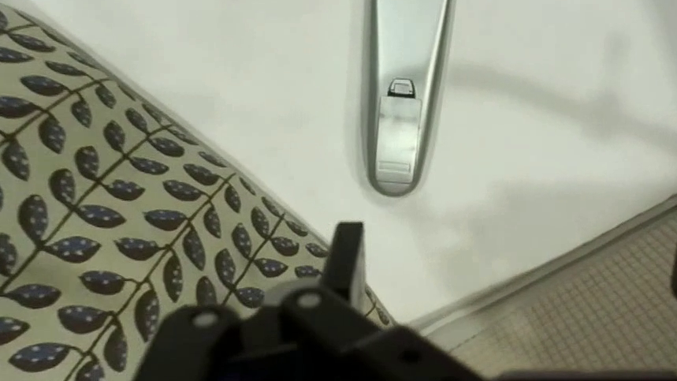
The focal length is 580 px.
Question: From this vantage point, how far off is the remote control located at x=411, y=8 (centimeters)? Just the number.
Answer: 33.4

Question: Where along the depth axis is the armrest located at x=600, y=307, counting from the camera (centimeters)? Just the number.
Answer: 35.9

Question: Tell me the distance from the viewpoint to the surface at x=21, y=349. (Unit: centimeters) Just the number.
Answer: 26.5

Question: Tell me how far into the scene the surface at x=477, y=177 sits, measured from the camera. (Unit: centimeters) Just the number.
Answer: 37.2

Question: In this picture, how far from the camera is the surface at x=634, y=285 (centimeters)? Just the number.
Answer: 35.5

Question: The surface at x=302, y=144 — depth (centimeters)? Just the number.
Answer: 37.0

